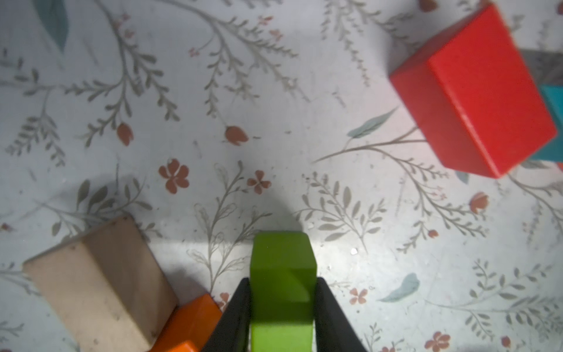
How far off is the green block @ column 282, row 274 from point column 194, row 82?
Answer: Roughly 3.7 in in a straight line.
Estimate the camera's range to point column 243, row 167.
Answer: That's 4.2 in.
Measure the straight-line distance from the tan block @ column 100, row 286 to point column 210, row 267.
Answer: The distance is about 1.9 in.
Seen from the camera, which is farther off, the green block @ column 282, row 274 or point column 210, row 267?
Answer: It would be point column 210, row 267.
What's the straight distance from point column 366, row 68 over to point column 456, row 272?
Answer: I'd say 5.1 in.
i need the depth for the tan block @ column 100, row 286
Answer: That's 3.4 in.
